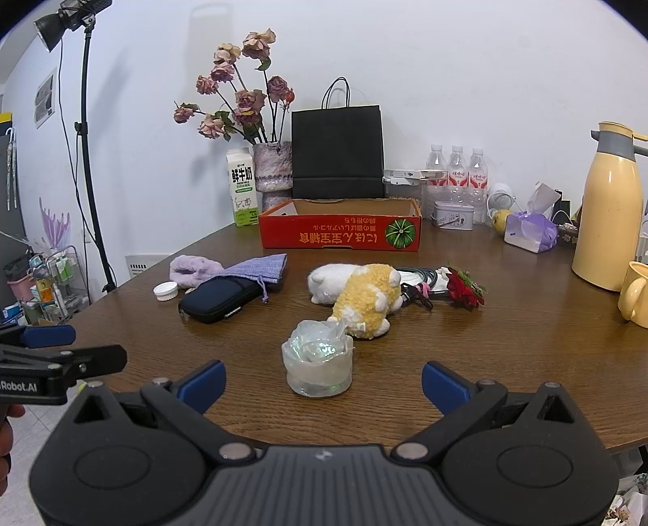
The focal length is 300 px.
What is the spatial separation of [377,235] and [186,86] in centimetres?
94.2

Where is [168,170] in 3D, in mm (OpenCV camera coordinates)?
(-627, -479, 1010)

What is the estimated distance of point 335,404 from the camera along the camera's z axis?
237mm

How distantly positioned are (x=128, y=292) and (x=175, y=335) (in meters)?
0.22

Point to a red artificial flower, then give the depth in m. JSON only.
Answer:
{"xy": [464, 287], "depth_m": 0.342}

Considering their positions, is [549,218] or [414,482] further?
[549,218]

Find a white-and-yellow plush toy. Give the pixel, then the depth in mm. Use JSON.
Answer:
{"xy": [357, 297], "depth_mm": 302}

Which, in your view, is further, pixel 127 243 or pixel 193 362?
pixel 127 243

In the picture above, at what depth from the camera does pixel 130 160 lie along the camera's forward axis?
1025 mm

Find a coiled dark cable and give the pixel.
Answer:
(421, 283)

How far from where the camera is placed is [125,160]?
3.378 feet

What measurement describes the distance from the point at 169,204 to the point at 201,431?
48.93 inches

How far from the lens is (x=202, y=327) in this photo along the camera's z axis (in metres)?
0.35

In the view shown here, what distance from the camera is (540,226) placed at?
546mm

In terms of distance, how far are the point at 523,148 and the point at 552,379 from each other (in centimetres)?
78.3

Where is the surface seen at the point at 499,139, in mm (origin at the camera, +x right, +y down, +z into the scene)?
(513, -448, 697)

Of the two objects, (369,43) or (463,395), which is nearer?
(463,395)

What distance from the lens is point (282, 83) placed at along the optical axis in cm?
63.1

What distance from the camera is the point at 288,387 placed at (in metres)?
0.26

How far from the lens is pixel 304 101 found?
0.80 metres
